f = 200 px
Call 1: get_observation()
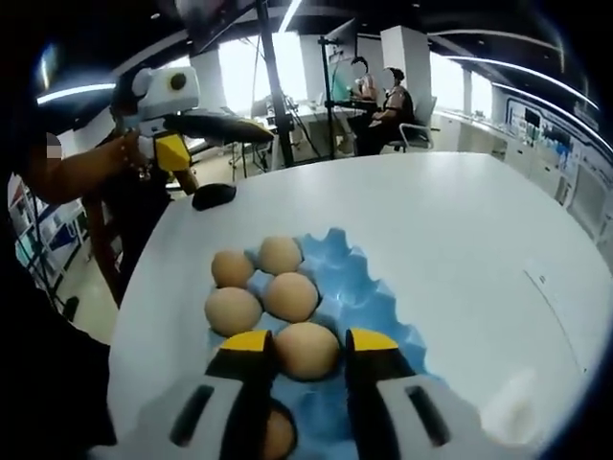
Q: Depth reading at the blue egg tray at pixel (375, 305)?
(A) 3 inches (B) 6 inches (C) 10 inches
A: (B)
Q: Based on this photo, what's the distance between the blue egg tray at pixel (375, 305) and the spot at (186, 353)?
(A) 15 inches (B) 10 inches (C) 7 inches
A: (C)
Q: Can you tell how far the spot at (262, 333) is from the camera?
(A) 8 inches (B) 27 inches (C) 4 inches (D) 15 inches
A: (C)
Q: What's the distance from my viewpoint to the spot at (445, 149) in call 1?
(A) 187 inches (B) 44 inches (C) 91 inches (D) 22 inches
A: (C)
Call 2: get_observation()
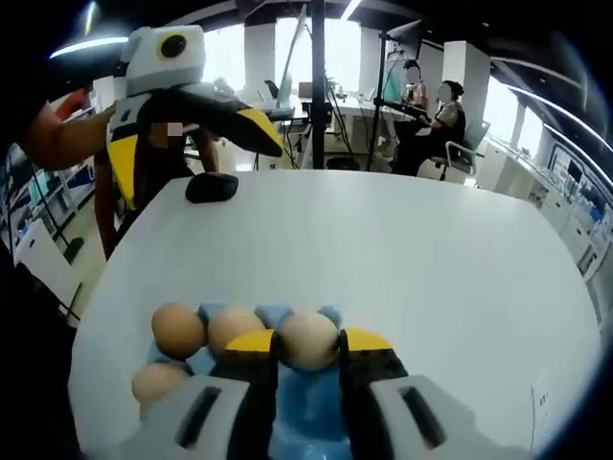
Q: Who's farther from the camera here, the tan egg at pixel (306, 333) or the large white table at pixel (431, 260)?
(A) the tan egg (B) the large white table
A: (B)
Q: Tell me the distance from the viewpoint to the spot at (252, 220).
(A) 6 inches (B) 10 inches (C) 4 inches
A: (B)
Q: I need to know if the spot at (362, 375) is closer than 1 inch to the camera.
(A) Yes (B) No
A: (B)
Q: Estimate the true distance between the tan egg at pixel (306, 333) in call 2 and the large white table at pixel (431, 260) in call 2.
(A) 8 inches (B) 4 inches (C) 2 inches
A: (A)
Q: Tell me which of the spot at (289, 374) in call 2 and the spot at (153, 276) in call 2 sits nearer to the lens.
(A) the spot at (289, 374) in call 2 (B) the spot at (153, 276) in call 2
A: (A)
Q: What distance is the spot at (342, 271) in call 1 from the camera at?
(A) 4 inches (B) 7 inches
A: (B)
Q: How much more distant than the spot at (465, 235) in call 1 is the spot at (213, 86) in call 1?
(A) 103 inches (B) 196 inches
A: (A)
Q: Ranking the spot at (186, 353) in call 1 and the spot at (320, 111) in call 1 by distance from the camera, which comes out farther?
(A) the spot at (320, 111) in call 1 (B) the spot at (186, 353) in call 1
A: (A)
